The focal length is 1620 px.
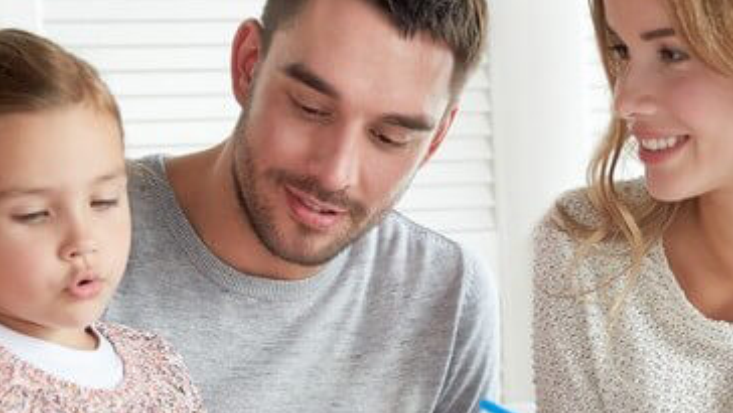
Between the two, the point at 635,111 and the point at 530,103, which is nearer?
the point at 635,111

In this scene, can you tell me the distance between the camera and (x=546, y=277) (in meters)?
2.02

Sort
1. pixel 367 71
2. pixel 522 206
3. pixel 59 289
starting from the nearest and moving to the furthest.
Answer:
pixel 59 289 → pixel 367 71 → pixel 522 206

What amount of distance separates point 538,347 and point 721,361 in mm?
236

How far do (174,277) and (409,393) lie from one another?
33cm

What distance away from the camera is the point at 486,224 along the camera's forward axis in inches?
117

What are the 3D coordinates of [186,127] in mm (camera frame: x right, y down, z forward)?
(-313, -136, 2831)

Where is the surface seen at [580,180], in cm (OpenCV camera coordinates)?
(40, -5, 299)

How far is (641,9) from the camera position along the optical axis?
1904 mm

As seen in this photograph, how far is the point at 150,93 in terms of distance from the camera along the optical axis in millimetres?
2823

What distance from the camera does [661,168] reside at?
6.14 ft

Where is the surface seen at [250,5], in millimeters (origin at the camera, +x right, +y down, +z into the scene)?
(-203, -353, 2862)

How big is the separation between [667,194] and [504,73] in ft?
3.70

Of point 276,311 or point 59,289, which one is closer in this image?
point 59,289

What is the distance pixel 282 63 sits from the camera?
1.88 meters

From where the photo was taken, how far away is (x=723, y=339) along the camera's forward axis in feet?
6.22

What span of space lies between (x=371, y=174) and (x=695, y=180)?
0.38 meters

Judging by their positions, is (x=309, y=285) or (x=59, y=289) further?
(x=309, y=285)

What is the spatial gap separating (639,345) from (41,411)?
0.76m

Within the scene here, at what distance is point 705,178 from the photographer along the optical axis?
1.87 meters

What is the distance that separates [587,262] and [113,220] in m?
0.68

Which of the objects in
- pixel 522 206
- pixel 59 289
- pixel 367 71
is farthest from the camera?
pixel 522 206

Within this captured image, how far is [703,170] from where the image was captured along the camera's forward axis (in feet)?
6.12
